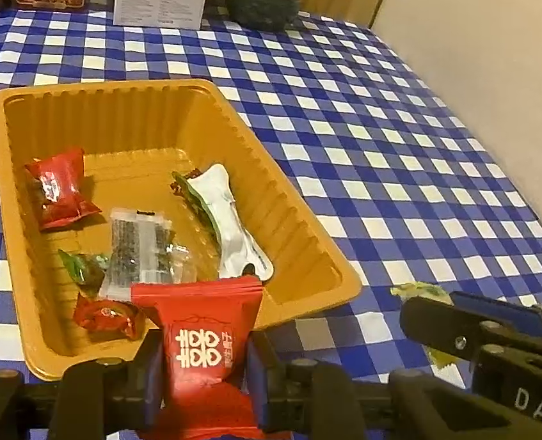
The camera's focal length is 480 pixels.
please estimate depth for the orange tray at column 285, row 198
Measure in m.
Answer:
around 0.363 m
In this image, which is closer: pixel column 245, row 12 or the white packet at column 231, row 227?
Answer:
the white packet at column 231, row 227
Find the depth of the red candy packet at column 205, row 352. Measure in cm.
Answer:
around 14.2 cm
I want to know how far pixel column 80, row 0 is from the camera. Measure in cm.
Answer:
around 61.9 cm
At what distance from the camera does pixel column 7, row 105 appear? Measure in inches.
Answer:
around 13.8 in
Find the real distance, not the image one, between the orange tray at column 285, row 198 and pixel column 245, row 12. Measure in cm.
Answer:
around 48.4 cm
